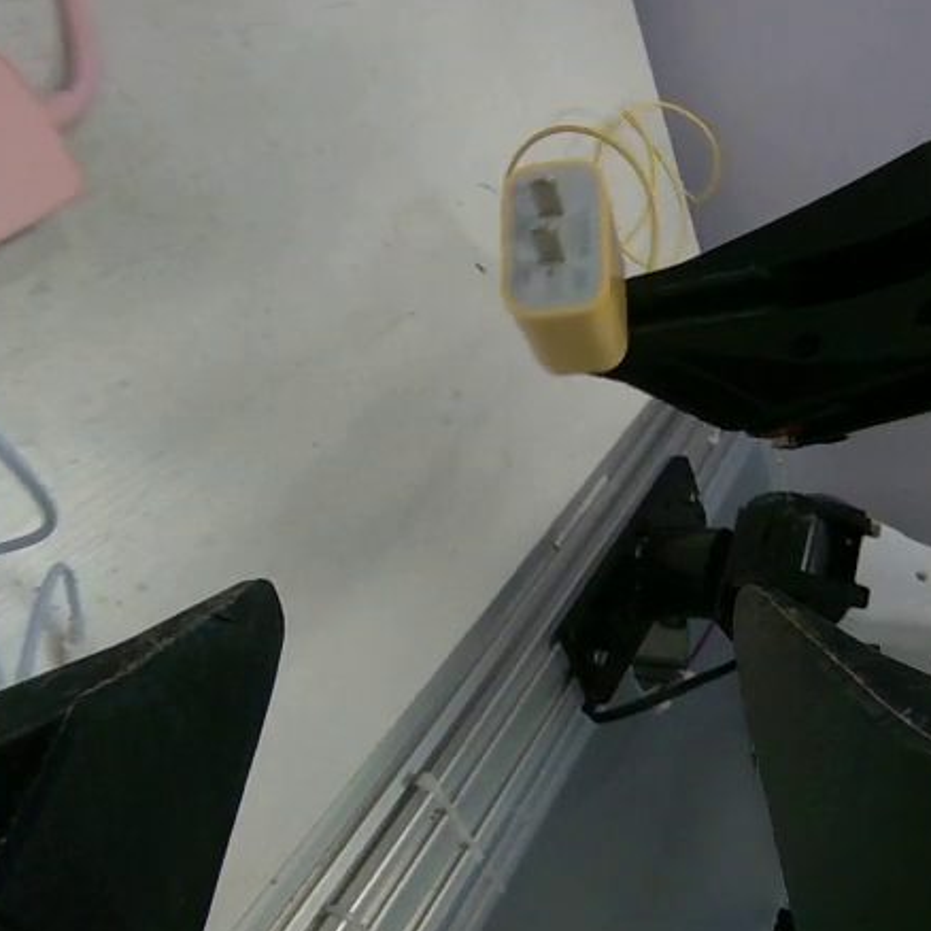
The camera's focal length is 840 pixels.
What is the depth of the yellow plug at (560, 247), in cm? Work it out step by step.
Real size ≈ 5.3 cm
Endpoints: (556, 162), (568, 373)
Apparent size = √((568 - 556)² + (373 - 162)²) = 211 px
Distance from the camera = focal length × real size / apparent size = 840 × 5.3 / 211 = 21.1 cm
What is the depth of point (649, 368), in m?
0.250
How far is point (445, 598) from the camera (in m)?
0.428
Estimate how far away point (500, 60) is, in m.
0.466
